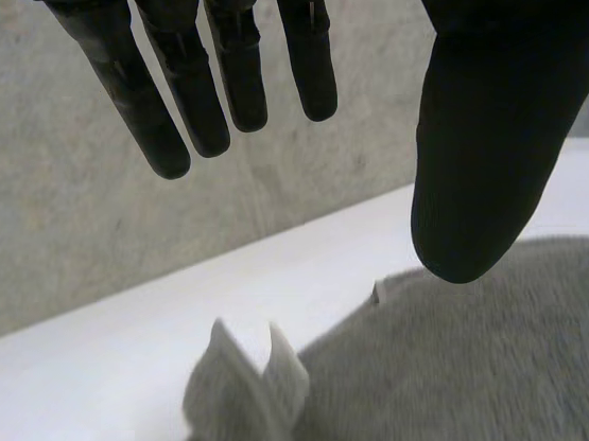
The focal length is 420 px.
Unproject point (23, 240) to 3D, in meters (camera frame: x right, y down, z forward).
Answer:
(-0.376, 0.027, 0.585)

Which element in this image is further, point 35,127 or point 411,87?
point 411,87

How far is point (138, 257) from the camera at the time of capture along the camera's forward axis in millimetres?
645

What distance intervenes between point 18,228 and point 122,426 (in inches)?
14.96

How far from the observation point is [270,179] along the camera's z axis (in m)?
0.706

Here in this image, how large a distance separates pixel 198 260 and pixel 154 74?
29.2cm

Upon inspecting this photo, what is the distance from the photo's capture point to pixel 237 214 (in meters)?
0.694

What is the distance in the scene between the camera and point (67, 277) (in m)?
0.612

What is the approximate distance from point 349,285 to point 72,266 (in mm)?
406

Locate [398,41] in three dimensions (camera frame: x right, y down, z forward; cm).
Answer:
(19.3, -33.1, 75.7)

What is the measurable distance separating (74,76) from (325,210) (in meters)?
0.438

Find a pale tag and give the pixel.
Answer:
(246, 378)

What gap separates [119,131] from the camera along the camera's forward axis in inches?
23.99

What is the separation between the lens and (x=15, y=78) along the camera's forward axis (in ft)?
1.815

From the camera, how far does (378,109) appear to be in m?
0.763

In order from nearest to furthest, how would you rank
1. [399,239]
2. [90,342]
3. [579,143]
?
[90,342]
[399,239]
[579,143]

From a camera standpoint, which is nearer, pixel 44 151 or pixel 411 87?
pixel 44 151

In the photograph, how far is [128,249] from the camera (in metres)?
0.638
